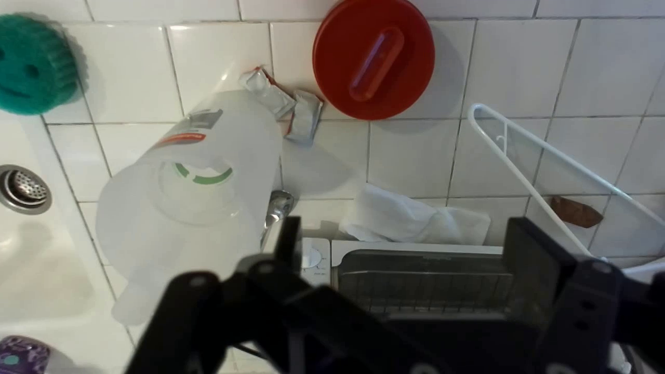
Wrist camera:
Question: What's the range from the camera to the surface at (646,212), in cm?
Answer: 53.1cm

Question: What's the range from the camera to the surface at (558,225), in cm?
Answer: 49.9cm

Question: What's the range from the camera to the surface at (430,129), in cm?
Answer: 46.7cm

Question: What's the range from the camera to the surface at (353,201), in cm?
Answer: 51.7cm

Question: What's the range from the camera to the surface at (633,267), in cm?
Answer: 57.0cm

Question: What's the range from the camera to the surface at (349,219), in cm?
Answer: 52.3cm

